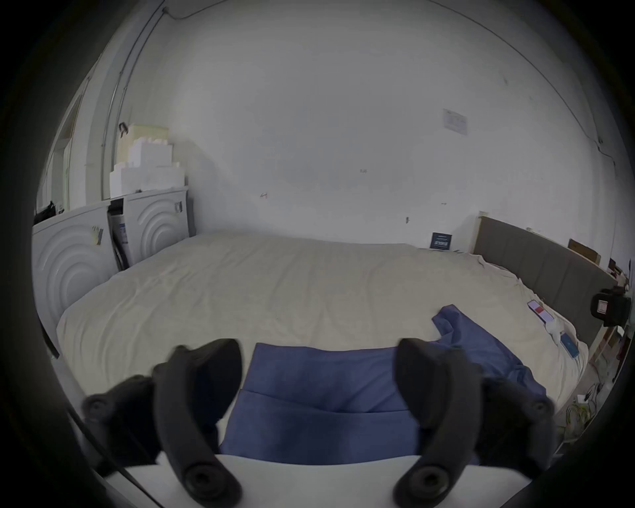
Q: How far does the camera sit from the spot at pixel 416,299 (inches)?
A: 22.4
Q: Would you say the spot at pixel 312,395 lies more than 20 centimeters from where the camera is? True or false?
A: True
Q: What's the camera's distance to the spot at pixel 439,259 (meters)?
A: 0.951
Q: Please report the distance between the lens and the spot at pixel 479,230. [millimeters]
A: 1020
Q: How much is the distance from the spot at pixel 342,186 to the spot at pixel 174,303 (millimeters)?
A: 1076
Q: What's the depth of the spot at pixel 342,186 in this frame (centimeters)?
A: 113.6
